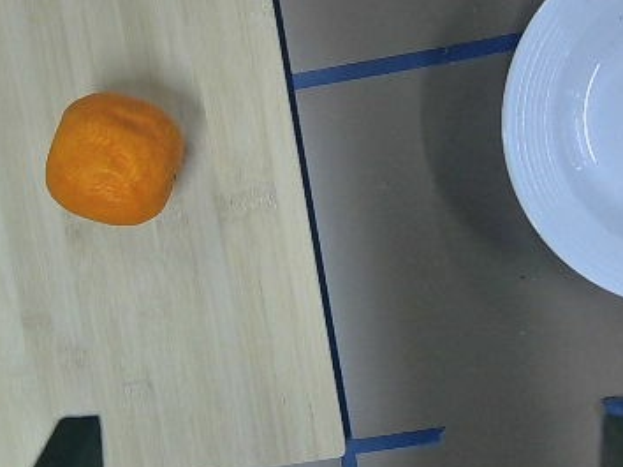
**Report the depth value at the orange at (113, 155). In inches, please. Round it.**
17 inches.

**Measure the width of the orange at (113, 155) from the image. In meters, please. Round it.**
0.07 meters.

